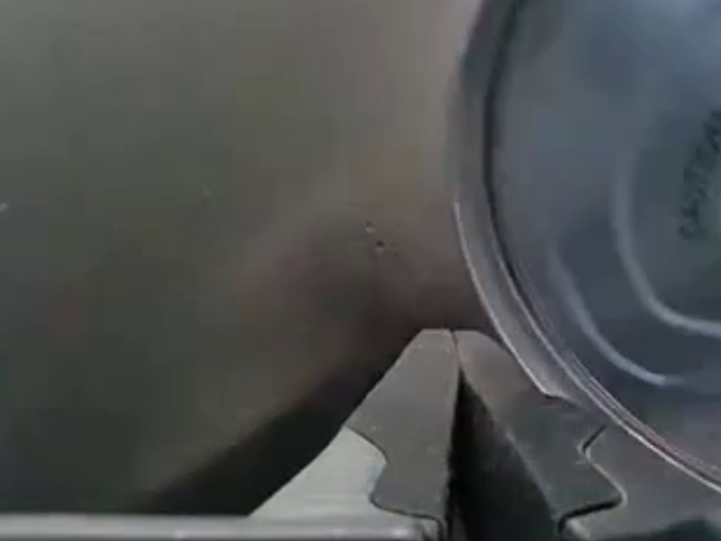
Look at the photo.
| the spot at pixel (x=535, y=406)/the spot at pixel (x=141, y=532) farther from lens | the spot at pixel (x=535, y=406) |
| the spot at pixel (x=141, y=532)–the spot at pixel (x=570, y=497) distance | 3.7 cm |
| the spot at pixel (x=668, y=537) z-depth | 4.2 cm |
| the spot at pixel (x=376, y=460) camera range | 6.7 cm |
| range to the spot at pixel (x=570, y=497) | 6.1 cm |
